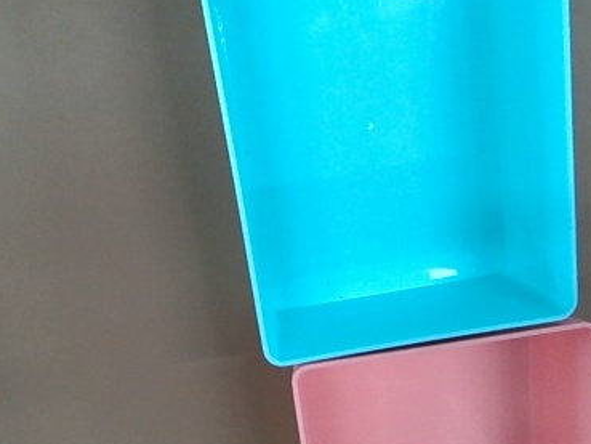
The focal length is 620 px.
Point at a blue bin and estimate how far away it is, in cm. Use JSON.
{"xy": [389, 26], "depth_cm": 51.0}
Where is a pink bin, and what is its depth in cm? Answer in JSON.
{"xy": [471, 435], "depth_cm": 60.5}
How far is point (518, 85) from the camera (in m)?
0.48
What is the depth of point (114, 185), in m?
0.55
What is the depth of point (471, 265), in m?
0.56
